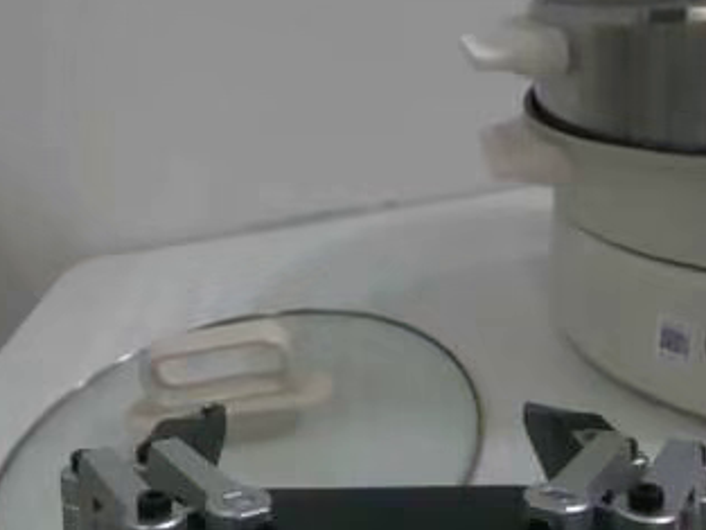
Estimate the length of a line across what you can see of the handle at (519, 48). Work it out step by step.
True size ~ 5.3 cm
Opposite edges: (463, 48), (569, 48)
Apparent size = 569 - 463 = 106 px
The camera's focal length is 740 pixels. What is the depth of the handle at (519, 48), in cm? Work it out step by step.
Distance = focal length * true size / apparent size = 740 * 5.3 / 106 = 37.0 cm
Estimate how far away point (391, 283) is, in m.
0.584
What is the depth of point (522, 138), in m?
0.413
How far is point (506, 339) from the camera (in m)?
0.480
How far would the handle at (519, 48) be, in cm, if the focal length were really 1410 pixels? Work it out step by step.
Distance = focal length * true size / apparent size = 1410 * 5.3 / 106 = 70.5 cm
